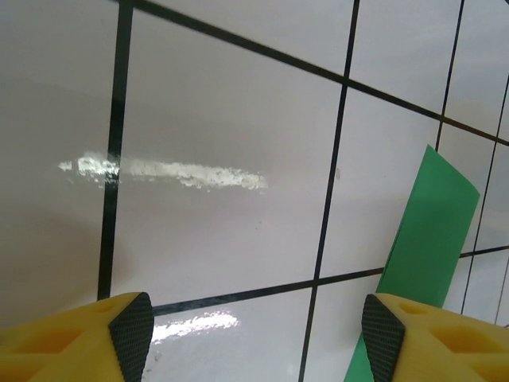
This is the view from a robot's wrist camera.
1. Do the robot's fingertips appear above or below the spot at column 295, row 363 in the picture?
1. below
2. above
2
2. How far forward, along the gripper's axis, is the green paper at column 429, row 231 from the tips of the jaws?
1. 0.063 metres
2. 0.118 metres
2
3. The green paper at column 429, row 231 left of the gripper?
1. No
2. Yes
1
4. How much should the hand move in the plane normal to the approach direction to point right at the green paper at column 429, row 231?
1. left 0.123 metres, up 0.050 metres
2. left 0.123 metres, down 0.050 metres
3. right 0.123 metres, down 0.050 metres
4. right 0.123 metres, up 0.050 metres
3
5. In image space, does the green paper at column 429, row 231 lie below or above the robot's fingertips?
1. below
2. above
2
